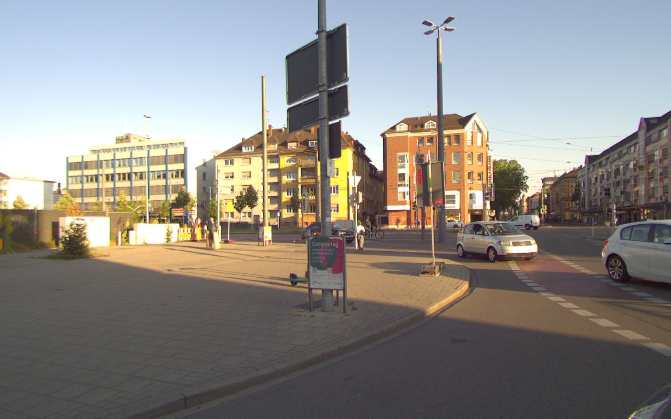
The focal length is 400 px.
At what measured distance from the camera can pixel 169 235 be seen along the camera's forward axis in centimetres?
3020

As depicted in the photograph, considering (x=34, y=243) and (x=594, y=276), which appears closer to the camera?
(x=594, y=276)

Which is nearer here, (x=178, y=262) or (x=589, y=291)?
(x=589, y=291)

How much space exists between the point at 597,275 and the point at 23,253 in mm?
22699

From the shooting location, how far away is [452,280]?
990 cm

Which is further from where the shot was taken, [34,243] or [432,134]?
[432,134]

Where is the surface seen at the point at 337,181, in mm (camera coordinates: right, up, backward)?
(393, 5035, -76579)

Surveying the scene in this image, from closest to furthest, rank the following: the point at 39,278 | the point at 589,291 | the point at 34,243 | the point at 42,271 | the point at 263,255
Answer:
the point at 589,291
the point at 39,278
the point at 42,271
the point at 263,255
the point at 34,243

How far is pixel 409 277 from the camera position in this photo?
34.3ft

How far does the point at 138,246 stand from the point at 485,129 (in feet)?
214

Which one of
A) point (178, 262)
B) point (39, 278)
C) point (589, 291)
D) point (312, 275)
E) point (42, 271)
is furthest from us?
point (178, 262)

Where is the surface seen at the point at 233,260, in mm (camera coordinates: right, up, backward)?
(-4290, -2075, -16802)

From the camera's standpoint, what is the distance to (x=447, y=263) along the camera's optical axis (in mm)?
13796

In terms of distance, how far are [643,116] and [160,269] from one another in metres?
92.8

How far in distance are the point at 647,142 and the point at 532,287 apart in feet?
285

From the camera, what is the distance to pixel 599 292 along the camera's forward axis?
27.6 ft

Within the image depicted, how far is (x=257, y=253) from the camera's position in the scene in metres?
20.4

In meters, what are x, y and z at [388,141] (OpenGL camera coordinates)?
(9.63, 12.03, -74.53)

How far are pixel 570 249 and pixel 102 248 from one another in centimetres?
2334

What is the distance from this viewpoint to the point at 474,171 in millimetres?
72686

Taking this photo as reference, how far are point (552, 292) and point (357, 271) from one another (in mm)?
5060

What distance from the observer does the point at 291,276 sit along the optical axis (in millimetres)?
9929

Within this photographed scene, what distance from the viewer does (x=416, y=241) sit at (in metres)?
26.8
